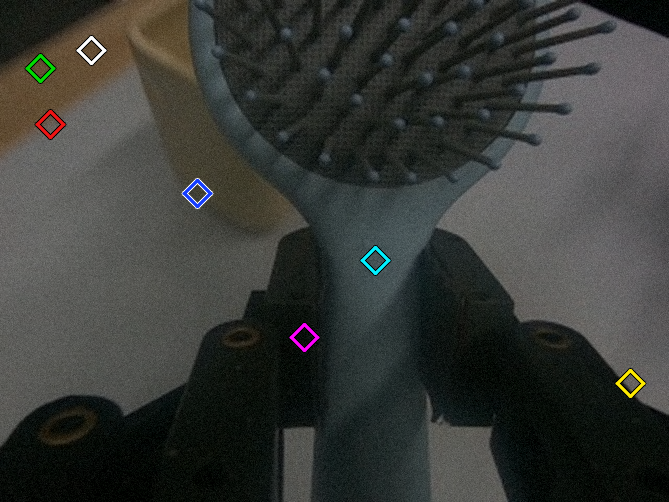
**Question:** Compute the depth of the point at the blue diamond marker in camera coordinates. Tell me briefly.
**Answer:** It's roughly 280 mm from the lens.

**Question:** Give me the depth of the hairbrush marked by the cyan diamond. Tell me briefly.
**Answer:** Looks like 89 mm.

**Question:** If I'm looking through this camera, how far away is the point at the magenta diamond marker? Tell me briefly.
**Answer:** 76 mm from the camera.

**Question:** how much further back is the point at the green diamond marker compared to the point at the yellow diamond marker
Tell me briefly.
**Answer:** Just about 113 mm.

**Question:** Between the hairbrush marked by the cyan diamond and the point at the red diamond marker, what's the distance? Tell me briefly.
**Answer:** I get 321 mm.

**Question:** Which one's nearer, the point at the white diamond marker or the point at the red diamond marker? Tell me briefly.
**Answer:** Looks like the point at the red diamond marker.

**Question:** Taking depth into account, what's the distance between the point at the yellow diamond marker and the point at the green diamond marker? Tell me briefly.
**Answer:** Straight line: 485 mm.

